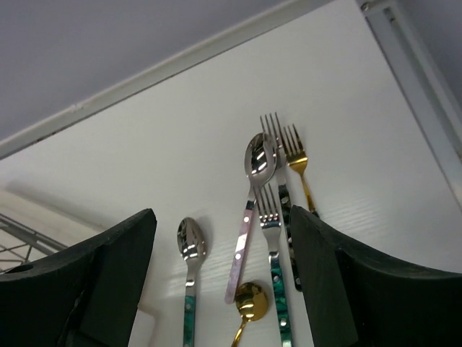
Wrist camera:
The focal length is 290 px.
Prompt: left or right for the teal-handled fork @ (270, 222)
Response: right

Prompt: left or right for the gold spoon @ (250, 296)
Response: right

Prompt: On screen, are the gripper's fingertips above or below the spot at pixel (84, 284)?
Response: above

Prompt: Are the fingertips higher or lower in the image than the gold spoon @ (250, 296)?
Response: higher

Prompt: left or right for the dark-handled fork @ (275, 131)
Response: right

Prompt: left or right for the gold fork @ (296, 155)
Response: right

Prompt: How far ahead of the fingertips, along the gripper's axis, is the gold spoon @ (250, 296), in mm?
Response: 19 millimeters

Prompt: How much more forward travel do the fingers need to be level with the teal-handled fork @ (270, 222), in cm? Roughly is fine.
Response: 9 centimeters

